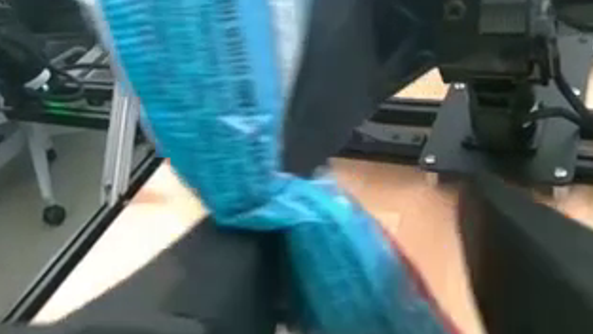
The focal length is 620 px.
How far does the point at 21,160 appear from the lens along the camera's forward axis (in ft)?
8.27

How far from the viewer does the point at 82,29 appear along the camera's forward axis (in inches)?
6.88

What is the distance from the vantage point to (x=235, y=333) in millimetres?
69

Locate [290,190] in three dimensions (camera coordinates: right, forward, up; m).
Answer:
(-0.001, 0.085, -0.003)

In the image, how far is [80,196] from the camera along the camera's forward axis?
217.8 centimetres

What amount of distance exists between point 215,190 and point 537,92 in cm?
49.0

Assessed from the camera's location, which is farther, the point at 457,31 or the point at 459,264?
the point at 459,264

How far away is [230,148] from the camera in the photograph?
8.0 cm

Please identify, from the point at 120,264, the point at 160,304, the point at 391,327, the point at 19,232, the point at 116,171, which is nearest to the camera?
the point at 160,304

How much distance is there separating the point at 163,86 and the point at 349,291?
0.04 meters

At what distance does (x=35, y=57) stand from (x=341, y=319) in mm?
796

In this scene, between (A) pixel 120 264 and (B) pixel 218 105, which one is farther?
(A) pixel 120 264

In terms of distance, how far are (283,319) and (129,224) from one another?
55.0cm

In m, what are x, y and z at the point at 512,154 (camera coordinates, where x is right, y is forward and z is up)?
(0.181, 0.503, 0.011)

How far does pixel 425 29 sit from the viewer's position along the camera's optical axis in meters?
0.13

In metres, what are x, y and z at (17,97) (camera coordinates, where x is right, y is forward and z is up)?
(-0.365, 0.806, 0.092)

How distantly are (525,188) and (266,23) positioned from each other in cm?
45.3

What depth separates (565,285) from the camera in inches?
2.74

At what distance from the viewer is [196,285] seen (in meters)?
0.07

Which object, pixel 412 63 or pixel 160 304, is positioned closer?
pixel 160 304

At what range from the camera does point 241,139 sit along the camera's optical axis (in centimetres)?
8.0

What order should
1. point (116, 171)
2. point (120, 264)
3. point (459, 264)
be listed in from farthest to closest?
point (116, 171) > point (120, 264) > point (459, 264)

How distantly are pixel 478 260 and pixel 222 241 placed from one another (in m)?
0.04
